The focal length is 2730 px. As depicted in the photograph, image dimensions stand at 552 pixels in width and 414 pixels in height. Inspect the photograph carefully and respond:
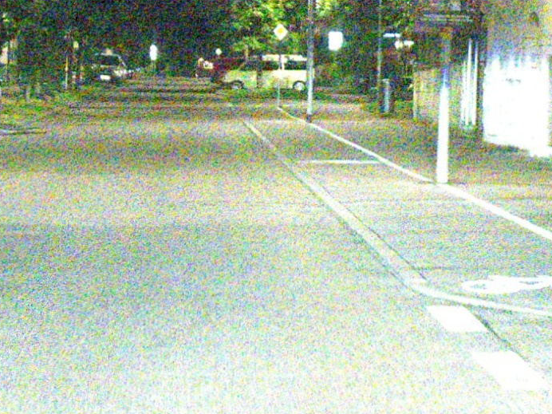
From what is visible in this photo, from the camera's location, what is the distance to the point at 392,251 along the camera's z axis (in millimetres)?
21724

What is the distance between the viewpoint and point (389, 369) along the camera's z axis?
13852 millimetres

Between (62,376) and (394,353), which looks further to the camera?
(394,353)

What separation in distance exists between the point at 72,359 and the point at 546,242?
8.91 m

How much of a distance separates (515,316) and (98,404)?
4.86 meters

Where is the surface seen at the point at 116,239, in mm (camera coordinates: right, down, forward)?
(-1345, 277, 23124)

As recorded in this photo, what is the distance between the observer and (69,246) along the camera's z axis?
2206cm

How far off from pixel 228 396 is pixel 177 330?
303cm

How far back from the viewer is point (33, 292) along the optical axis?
17964 millimetres

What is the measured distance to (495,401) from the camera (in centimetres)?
1255

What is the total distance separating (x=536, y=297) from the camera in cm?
1767

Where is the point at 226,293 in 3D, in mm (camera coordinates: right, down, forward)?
(-328, 568, 17992)

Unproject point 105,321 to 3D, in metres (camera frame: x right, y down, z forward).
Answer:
(-1.00, 0.67, 16.14)

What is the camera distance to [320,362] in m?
14.0

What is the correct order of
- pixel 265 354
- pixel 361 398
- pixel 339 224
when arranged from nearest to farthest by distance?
pixel 361 398
pixel 265 354
pixel 339 224

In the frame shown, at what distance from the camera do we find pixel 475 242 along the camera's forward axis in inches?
887

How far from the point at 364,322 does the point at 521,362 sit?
2174mm

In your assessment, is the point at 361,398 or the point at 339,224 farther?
the point at 339,224

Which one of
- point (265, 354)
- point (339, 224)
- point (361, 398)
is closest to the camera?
point (361, 398)

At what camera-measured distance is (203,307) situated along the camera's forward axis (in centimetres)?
1693

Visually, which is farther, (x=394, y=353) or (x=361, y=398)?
(x=394, y=353)

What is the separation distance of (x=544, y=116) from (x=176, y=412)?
37.1 m

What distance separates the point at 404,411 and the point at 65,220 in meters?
13.5
